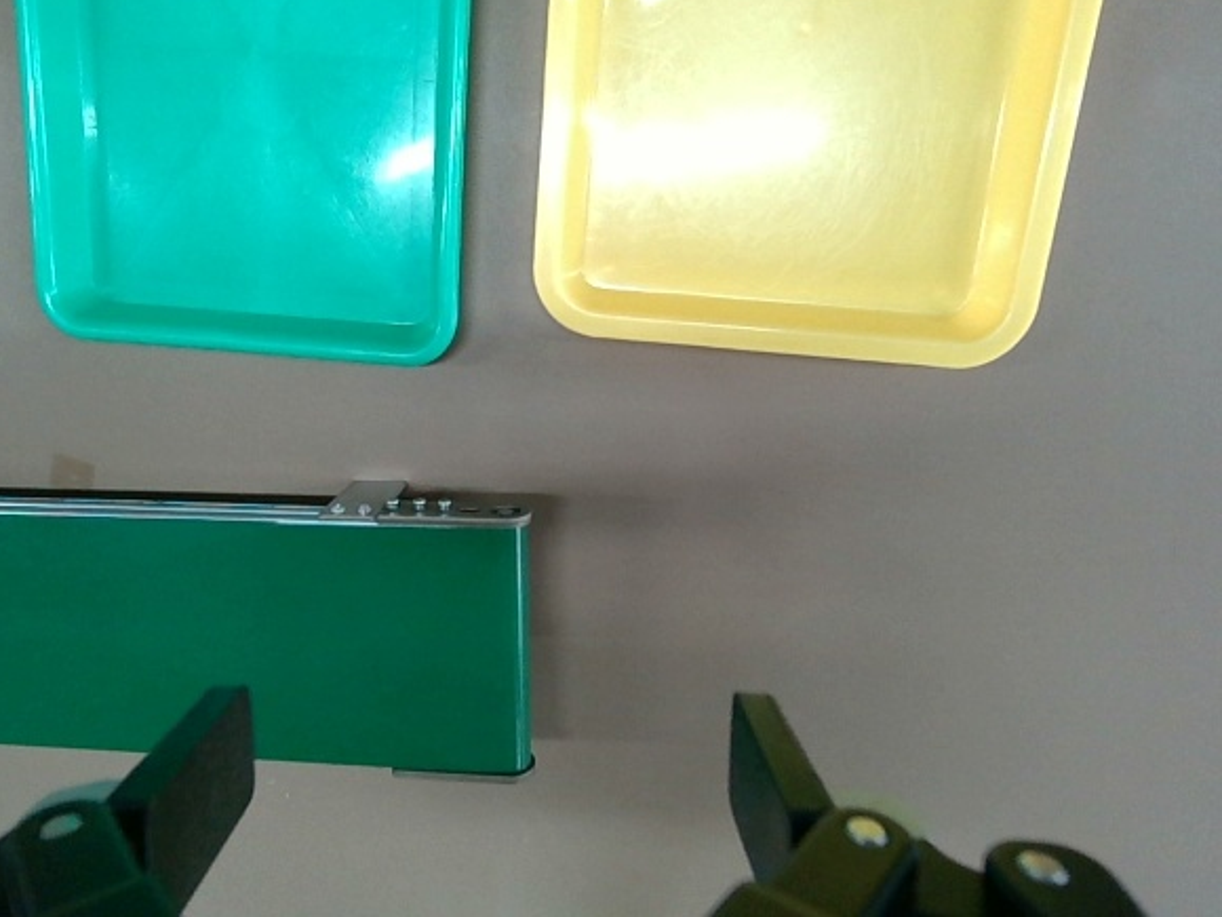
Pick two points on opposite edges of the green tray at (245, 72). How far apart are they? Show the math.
Actual span ≈ 25.0 cm
Edges: (28, 134), (462, 134)
Span in pixels = 462 - 28 = 434 px
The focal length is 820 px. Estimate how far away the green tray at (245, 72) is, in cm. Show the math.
Distance = focal length × actual span / span in pixels = 820 × 25.0 / 434 = 47.2 cm
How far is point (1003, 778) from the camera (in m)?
0.51
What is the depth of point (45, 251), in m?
0.47
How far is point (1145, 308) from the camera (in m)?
0.44
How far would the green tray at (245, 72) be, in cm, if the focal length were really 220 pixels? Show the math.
Distance = focal length × actual span / span in pixels = 220 × 25.0 / 434 = 12.7 cm
